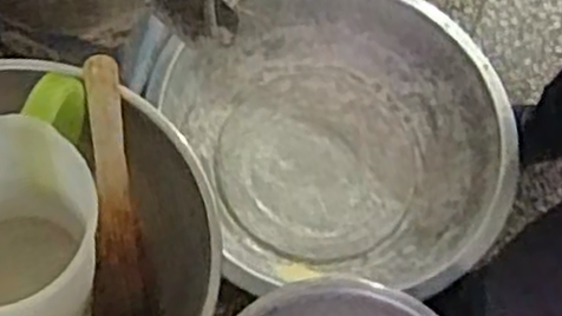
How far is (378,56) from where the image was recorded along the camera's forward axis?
4.609 ft

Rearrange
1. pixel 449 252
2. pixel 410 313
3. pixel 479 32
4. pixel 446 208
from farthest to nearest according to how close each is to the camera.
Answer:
pixel 479 32, pixel 446 208, pixel 449 252, pixel 410 313

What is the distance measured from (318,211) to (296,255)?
8.3 cm

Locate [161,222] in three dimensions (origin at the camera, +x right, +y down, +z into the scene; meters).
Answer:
(-0.091, 0.049, 0.646)

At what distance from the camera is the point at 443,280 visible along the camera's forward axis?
113.7cm

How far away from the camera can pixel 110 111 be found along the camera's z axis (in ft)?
2.02

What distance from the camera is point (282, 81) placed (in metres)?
1.39

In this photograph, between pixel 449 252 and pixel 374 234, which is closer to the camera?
pixel 449 252

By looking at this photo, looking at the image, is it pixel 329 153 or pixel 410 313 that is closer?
pixel 410 313

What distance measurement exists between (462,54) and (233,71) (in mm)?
358

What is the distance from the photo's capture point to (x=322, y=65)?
4.619 feet

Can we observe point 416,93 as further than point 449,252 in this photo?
Yes

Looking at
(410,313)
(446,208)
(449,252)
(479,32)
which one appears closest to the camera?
(410,313)

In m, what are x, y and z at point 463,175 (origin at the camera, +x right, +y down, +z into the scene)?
(0.272, 0.026, 1.302)

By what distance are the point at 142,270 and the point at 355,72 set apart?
2.735 feet

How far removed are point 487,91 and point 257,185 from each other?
1.205 ft

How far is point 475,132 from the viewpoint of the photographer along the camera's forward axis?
1257mm

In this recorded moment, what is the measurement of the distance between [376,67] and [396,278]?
0.36 metres

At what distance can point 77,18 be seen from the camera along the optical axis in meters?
0.99

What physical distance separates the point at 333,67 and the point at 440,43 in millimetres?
188

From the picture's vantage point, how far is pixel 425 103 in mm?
1389

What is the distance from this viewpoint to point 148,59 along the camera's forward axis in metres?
1.19

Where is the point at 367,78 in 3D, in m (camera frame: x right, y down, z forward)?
(0.141, -0.130, 1.406)
